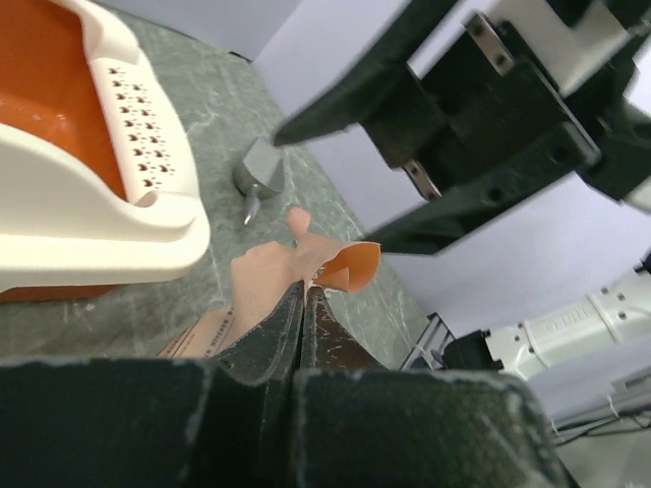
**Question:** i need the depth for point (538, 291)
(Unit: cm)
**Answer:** 74.6 cm.

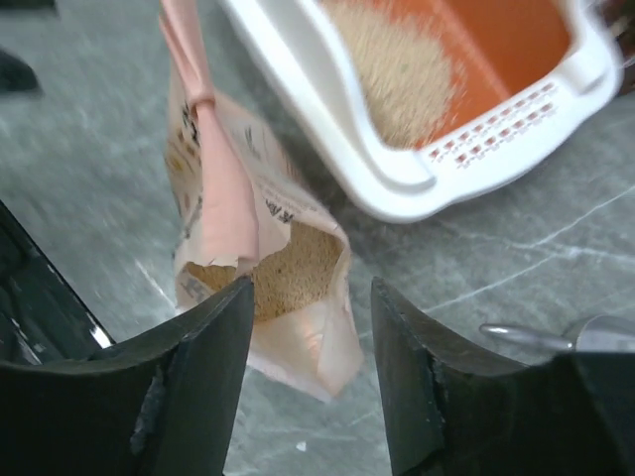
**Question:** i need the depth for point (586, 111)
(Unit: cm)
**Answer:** 34.5 cm.

